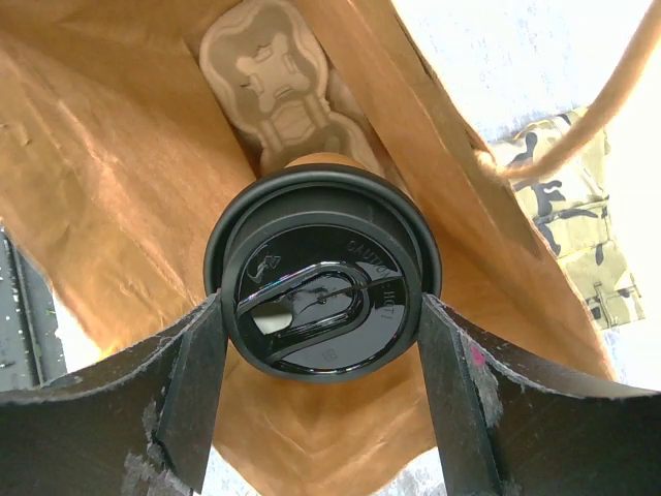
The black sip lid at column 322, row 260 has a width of 7.6 centimeters.
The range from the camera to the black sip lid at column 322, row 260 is 13.2 centimeters.
